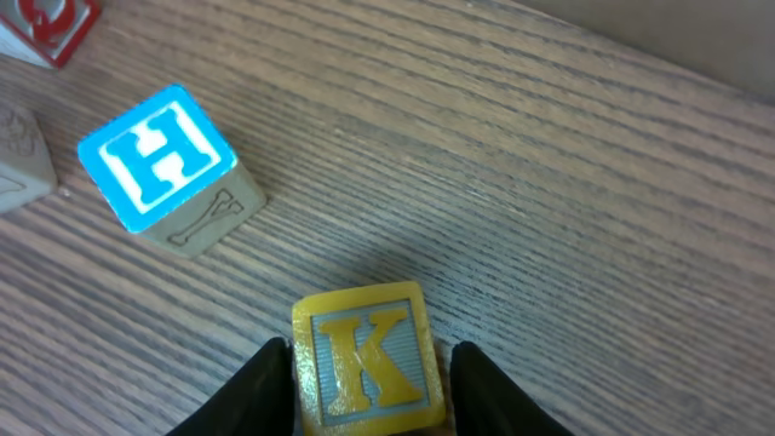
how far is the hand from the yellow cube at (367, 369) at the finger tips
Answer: It's 1.2 cm.
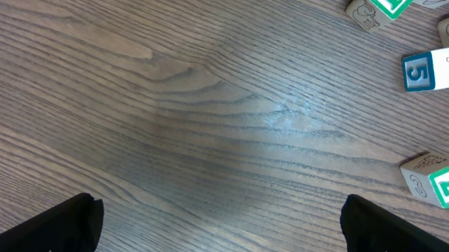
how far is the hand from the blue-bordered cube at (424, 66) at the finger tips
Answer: It's 20.5 cm.
